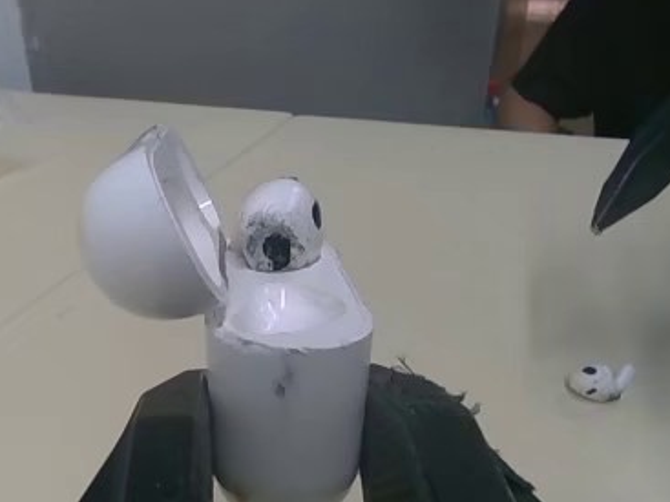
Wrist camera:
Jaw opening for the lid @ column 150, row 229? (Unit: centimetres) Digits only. 1.7
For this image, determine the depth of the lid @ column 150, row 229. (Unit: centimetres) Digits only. 7.9
